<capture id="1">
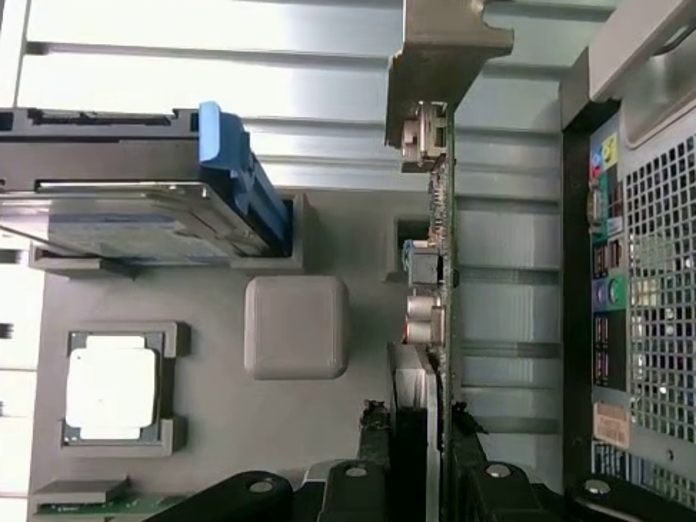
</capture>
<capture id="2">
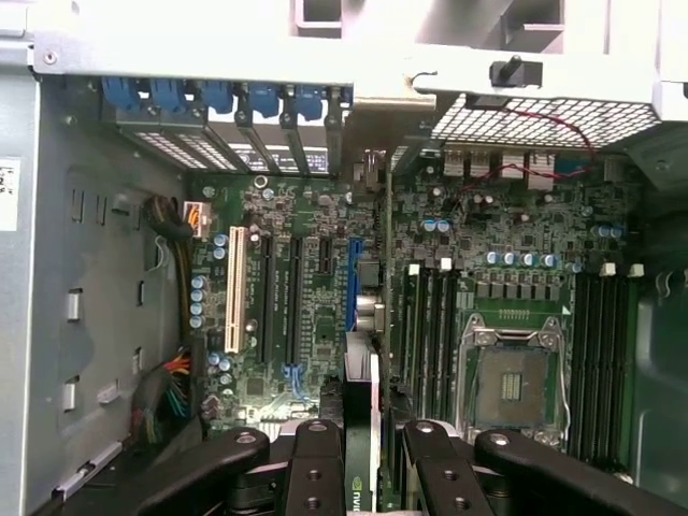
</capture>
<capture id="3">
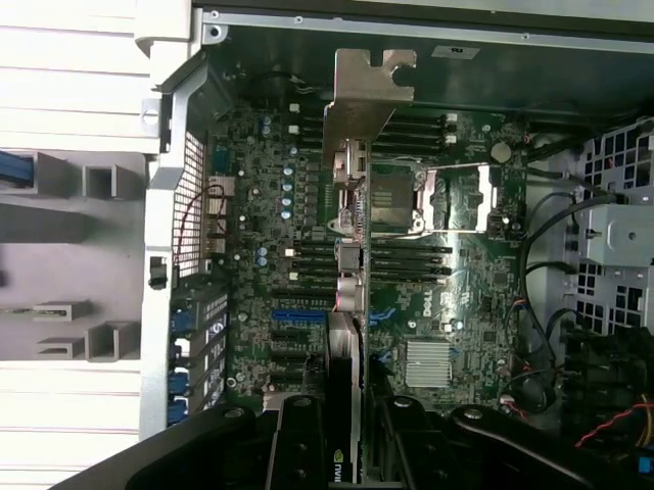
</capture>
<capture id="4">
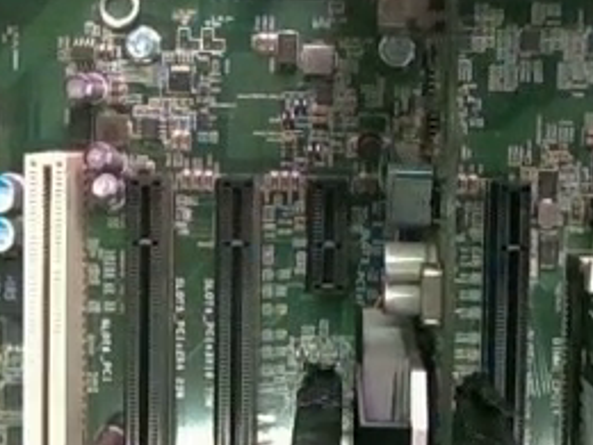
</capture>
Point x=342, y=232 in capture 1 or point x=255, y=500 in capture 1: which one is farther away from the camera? point x=342, y=232 in capture 1
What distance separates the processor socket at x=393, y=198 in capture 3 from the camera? 15.3 inches
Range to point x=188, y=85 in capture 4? 8.2 inches
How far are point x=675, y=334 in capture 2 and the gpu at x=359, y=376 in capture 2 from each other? 9.8 inches
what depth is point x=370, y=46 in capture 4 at 8.1 inches
